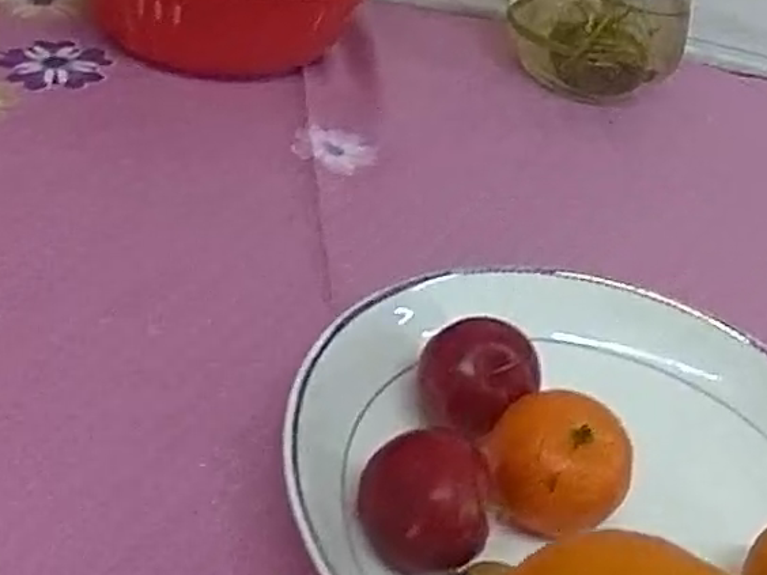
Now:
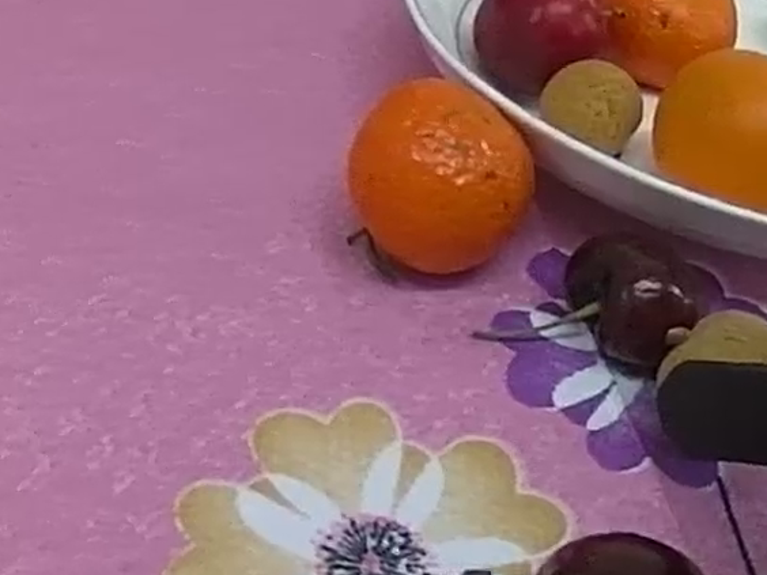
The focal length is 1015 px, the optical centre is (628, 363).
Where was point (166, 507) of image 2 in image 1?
out of view
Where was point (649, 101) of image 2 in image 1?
[528, 543]
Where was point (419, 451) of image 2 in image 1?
out of view
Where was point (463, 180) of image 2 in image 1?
out of view
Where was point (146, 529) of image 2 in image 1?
out of view
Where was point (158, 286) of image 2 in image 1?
out of view
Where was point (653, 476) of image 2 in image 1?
out of view
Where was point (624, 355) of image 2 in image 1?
out of view
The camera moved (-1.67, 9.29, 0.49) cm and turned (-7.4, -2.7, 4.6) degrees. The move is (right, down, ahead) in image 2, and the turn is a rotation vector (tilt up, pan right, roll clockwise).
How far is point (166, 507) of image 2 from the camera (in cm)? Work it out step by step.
Same point in image 1: out of view, so can't triangulate
Depth by eye ≈ 16.3 cm
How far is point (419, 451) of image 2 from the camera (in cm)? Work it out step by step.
Same point in image 1: out of view, so can't triangulate
Depth by eye ≈ 18.8 cm
